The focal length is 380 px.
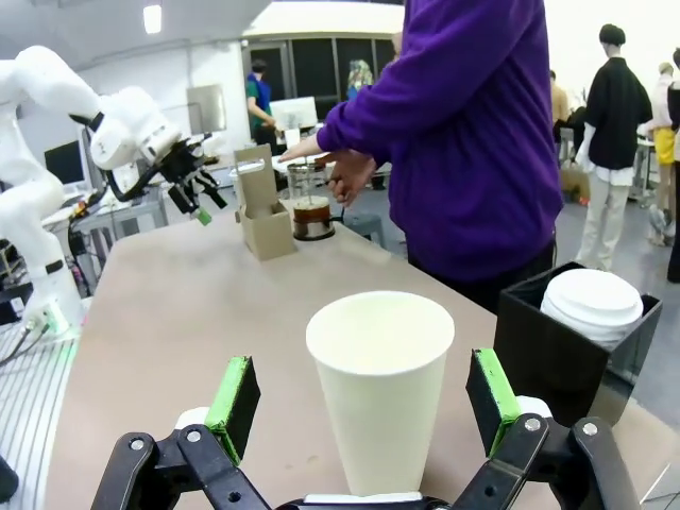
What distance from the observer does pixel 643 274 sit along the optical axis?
7.743 feet

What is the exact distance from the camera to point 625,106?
1.787 m

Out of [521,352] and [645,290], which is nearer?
[521,352]

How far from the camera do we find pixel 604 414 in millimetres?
250

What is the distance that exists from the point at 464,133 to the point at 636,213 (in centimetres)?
455.6

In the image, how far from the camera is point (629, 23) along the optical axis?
3.271 metres

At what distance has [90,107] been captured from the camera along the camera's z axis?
0.721m

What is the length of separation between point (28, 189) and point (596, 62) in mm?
6070

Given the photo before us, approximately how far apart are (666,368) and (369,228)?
2.004 meters

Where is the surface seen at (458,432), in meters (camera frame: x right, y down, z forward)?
(0.113, 0.161, 0.333)

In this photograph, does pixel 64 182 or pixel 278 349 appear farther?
pixel 64 182

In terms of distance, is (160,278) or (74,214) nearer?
(160,278)

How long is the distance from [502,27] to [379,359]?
48.6 centimetres

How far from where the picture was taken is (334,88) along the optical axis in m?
6.280

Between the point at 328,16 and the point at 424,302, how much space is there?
695.5 cm

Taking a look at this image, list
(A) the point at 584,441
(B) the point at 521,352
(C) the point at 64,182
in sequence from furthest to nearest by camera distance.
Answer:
(C) the point at 64,182 → (B) the point at 521,352 → (A) the point at 584,441

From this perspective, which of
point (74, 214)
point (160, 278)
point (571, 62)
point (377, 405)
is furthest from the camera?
point (571, 62)

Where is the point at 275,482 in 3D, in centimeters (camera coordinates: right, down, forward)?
(-5.7, 19.3, 30.0)

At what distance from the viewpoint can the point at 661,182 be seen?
2.732 meters

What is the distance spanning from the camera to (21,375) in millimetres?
656

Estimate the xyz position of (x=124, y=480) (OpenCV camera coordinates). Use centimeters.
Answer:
(-5.1, 5.1, 7.1)

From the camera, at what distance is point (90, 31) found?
10.758 ft

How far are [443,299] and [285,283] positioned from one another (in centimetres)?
27.3
